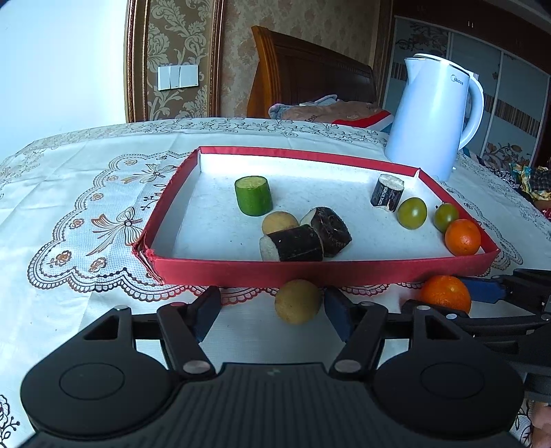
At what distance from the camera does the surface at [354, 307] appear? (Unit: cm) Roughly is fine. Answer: Approximately 10cm
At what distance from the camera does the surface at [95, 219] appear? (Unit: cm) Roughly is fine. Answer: Approximately 22cm
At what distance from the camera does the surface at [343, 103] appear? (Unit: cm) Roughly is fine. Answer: Approximately 147cm
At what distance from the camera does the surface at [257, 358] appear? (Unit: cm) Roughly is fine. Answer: Approximately 13cm
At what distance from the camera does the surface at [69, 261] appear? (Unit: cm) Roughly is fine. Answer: Approximately 17cm
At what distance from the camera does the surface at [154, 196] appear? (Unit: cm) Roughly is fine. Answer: Approximately 26cm
